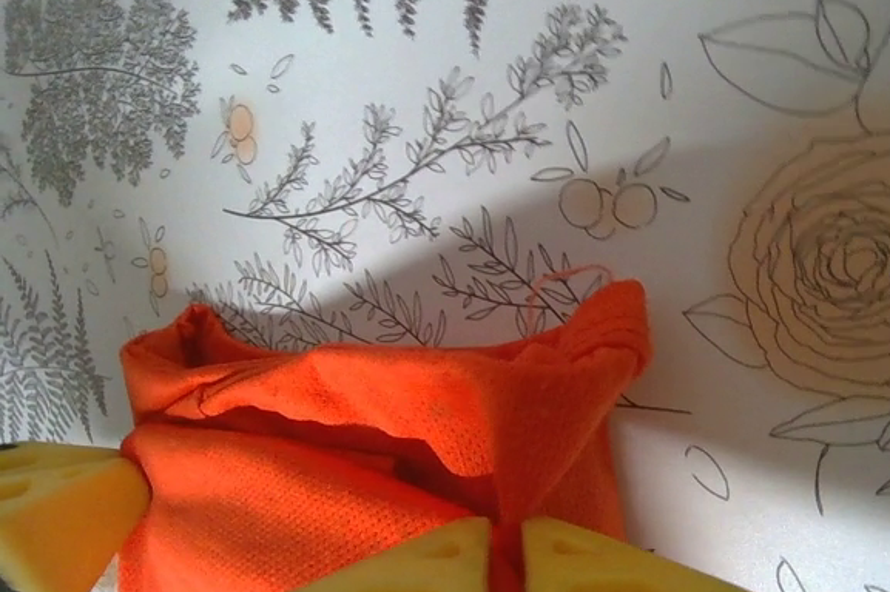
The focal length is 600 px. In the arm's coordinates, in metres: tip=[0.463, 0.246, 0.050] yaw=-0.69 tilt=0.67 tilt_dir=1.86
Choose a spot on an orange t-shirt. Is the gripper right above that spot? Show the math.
Orange t-shirt: at (386, 424)
Where the gripper would land: (563, 502)
Error right in the picture: about -0.037 m
Error up in the picture: about 0.011 m
Picture right, in the arm's axes = (cos(yaw), sin(yaw)) = (cos(-0.69), sin(-0.69)) = (0.771, -0.637)
Picture up, in the arm's axes = (-sin(yaw), cos(yaw)) = (0.637, 0.771)
Move = error right * picture right + error up * picture up = -0.037 * (0.771, -0.637) + 0.011 * (0.637, 0.771) = (-0.022, 0.032) m
New position = tip + move = (0.463, 0.246) + (-0.022, 0.032) = (0.441, 0.278) m
Distance to move = sqrt((-0.022)^2 + 0.032^2) = 0.039 m
Lined up (within 0.02 m)? 0.039 >= 0.02, so no
